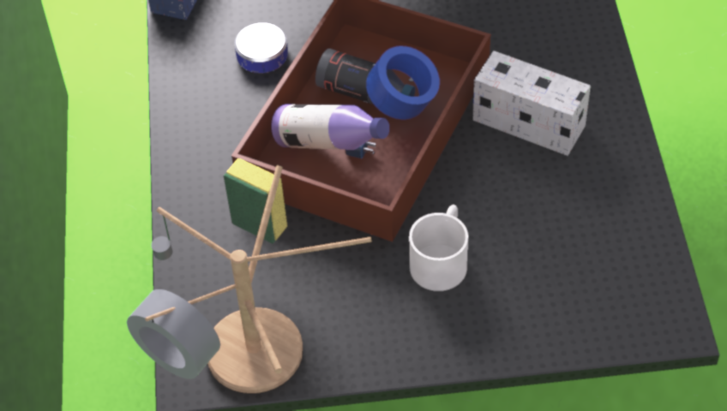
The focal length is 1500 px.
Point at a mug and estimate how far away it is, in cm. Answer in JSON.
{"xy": [438, 250], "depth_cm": 219.3}
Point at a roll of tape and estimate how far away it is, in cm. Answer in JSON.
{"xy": [174, 334], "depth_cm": 188.1}
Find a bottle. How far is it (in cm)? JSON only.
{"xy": [352, 75], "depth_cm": 233.3}
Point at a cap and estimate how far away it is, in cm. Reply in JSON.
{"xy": [161, 247], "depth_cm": 199.5}
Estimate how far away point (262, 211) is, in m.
2.06
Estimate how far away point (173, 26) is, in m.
2.49
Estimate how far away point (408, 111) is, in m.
2.28
